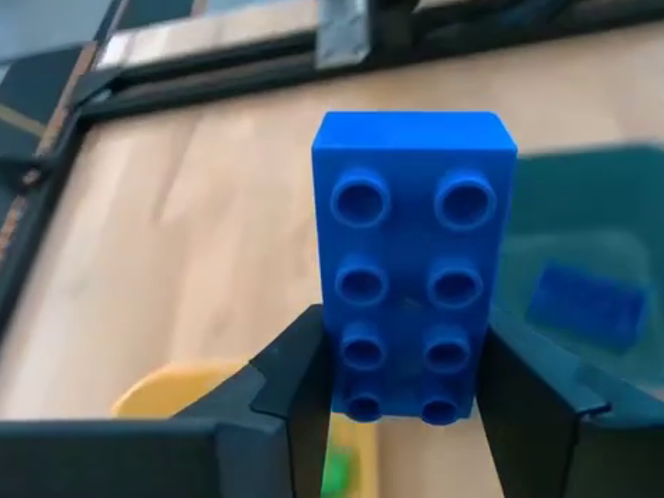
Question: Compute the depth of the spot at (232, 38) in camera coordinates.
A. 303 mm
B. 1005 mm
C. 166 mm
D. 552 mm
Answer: D

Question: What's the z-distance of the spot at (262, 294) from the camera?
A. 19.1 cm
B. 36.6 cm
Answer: B

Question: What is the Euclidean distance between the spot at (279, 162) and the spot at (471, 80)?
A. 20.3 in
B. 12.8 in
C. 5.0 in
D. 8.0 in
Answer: D

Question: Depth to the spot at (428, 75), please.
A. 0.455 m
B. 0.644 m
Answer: A

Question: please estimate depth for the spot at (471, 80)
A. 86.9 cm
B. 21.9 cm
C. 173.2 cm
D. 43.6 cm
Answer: D

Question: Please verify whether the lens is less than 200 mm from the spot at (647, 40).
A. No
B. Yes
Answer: A

